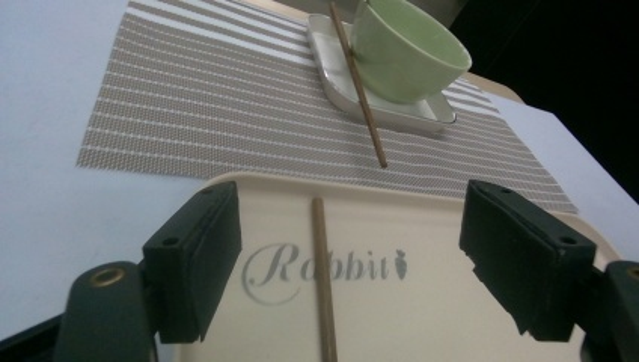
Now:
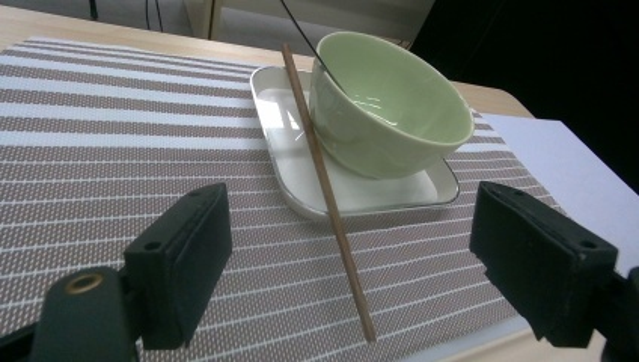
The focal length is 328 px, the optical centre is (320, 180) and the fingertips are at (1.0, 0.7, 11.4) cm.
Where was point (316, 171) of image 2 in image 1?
[352, 79]
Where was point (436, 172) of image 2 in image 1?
[436, 103]
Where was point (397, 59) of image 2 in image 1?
[419, 19]
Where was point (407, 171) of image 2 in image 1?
[417, 91]
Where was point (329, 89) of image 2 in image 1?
[370, 17]
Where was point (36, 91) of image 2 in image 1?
out of view
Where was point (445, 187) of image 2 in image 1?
[443, 115]
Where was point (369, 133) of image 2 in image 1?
[395, 52]
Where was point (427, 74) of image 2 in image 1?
[439, 31]
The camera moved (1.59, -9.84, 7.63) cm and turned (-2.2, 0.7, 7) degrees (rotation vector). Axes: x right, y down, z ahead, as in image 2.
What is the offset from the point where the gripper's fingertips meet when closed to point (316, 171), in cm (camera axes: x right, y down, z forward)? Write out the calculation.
Same point in image 1: (352, 79)
Lens distortion: small
Without the rotation = (352, 79) rotated by (2.2, -0.7, -7) degrees = (335, 62)
Shift in y = 62 - 171 = -109 px
Pixels from centre = 62 - 180 = -118 px
Depth = (focal length * move down - pixels from centre * move ahead) / shift = (328 * (-9.84) - (-118) * 7.63) / (-109) = (-3227.52 - (-900.34)) / (-109) = -2327.18 / (-109) = 21.4 cm
Right of the camera = (x - centre x) * depth / focal length = (316 - 320) * 21.4 / 328 = -0.3 cm
Down from the camera = (y - centre y) * depth / focal length = (171 - 180) * 21.4 / 328 = -0.6 cm
From the fingertips = (right, down, depth) - fingertips = (-0.3, -0.6, 21.4) - (1.0, 0.7, 11.4) = (-1.3, -1.3, 10.0) cm
Would the fingertips close on that exact spot? no
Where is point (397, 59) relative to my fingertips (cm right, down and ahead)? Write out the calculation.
Same point in image 1: (419, 19)
Lens distortion: small
Without the rotation = (419, 19) rotated by (2.2, -0.7, -7) degrees = (395, -7)
Shift in y = -7 - 59 = -66 px
Pixels from centre = -7 - 180 = -187 px
Depth = (focal length * move down - pixels from centre * move ahead) / shift = (328 * (-9.84) - (-187) * 7.63) / (-66) = (-3227.52 - (-1426.81)) / (-66) = -1800.71 / (-66) = 27.3 cm
Right of the camera = (x - centre x) * depth / focal length = (397 - 320) * 27.3 / 328 = 6.4 cm
Down from the camera = (y - centre y) * depth / focal length = (59 - 180) * 27.3 / 328 = -10.1 cm
From the fingertips = (right, down, depth) - fingertips = (6.4, -10.1, 27.3) - (1.0, 0.7, 11.4) = (5.4, -10.8, 15.9) cm
Would the fingertips close on that exact spot? no
